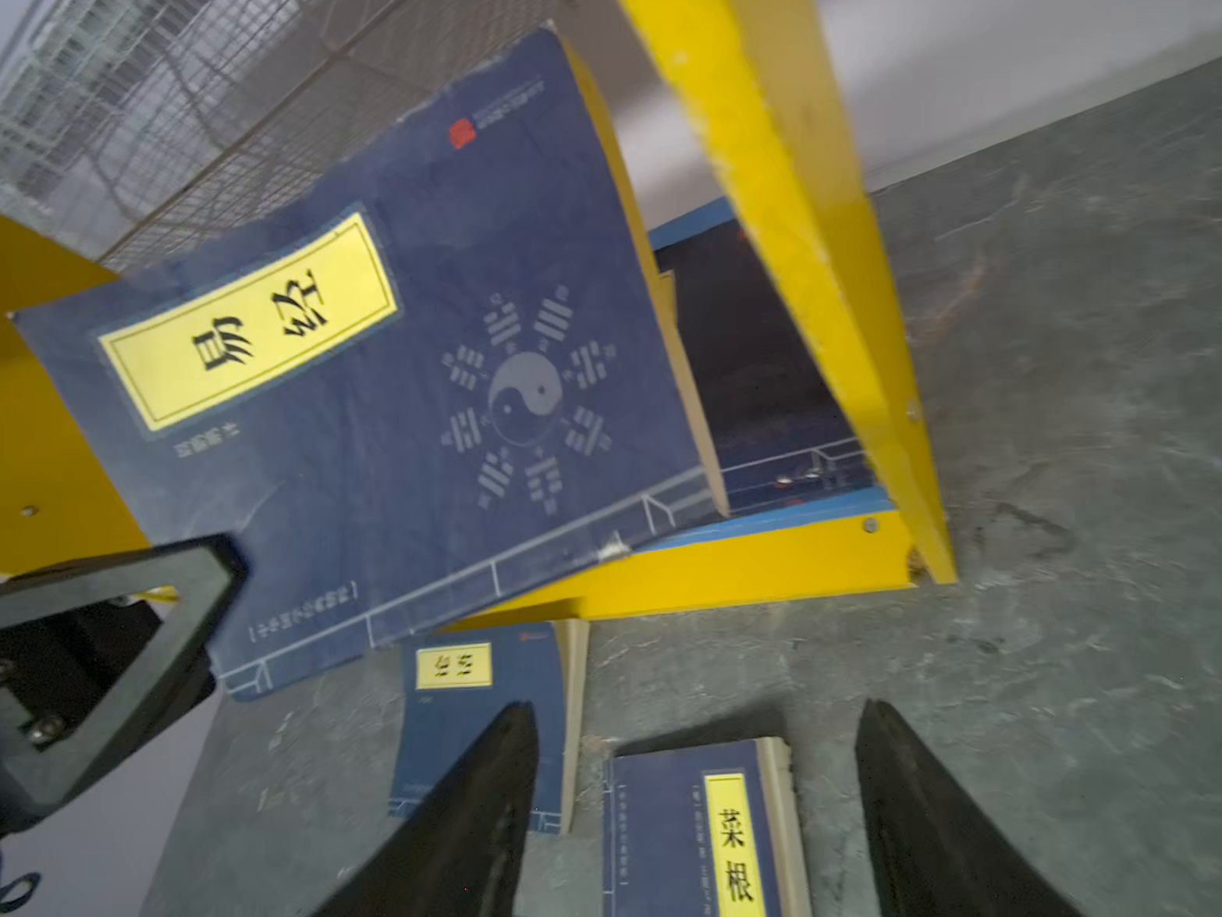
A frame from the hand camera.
range to the pale-yellow title label at <449, 668>: 443 mm
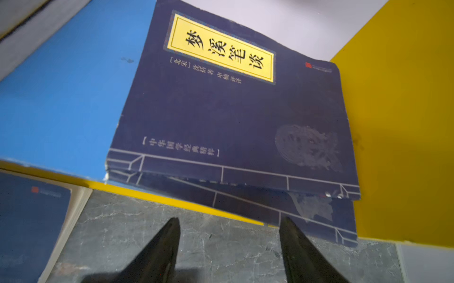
range to the pale-yellow title label: 131 mm
